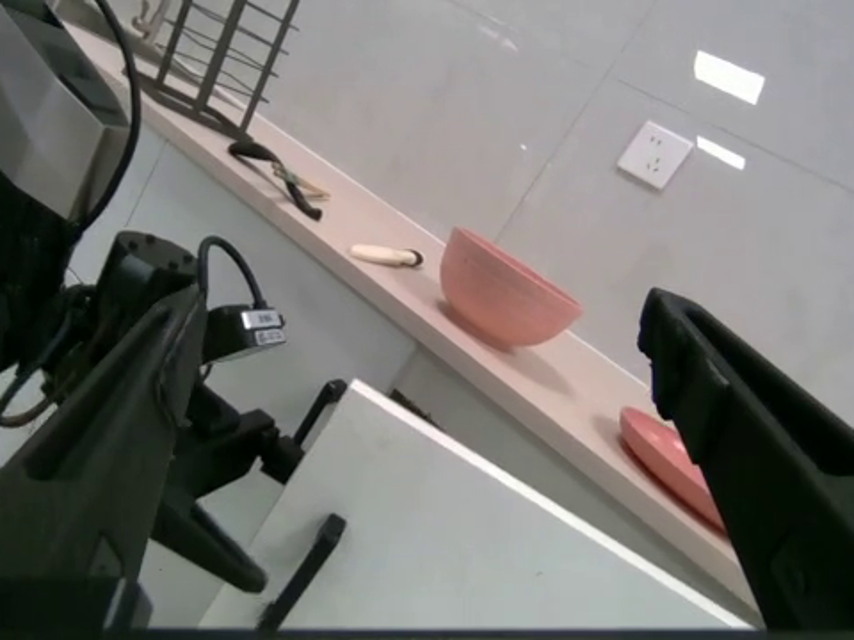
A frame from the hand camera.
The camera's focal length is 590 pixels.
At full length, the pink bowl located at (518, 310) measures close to 4.9 inches.
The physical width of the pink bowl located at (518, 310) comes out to 2.7 inches.
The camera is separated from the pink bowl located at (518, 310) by 19.1 inches.
